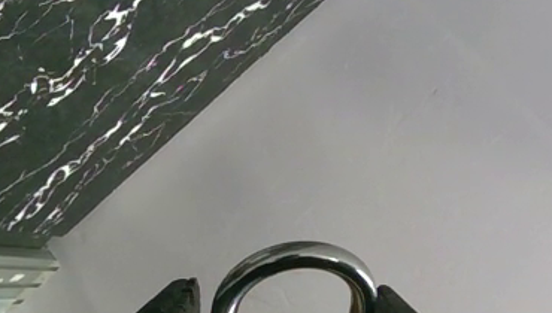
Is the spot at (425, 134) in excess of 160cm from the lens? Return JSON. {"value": false}
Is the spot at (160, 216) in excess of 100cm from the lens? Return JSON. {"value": false}
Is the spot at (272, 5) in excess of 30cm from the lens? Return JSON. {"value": true}
